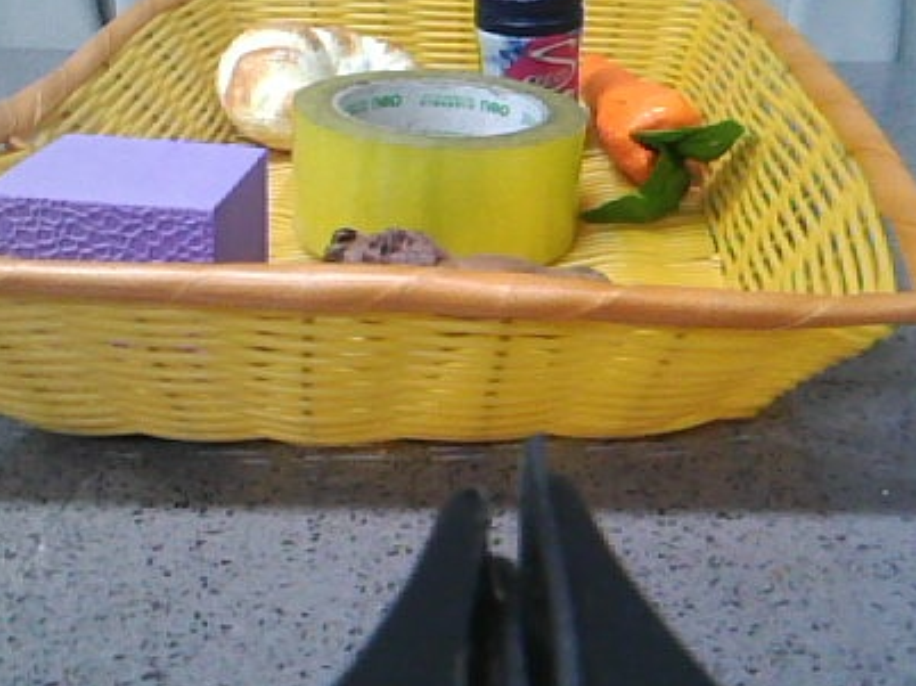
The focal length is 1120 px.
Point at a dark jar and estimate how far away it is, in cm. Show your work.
Pixel: (527, 26)
Opposite edges: (477, 26), (581, 33)
Size in pixels = sqrt((581 - 477)**2 + (33 - 26)**2) = 104 px
True size ~ 4.5 cm
Distance = focal length * true size / size in pixels = 1120 * 4.5 / 104 = 48.5 cm
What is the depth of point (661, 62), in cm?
59.5
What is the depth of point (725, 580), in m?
0.258
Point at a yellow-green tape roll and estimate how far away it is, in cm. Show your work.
Pixel: (436, 162)
Opposite edges: (293, 160), (582, 169)
Size in pixels = sqrt((582 - 293)**2 + (169 - 160)**2) = 289 px
True size ~ 10.4 cm
Distance = focal length * true size / size in pixels = 1120 * 10.4 / 289 = 40.3 cm
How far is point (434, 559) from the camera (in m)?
0.096
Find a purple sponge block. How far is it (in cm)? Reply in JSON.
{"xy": [124, 194], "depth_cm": 28.7}
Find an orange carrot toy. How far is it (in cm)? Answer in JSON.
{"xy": [648, 121], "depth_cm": 46.2}
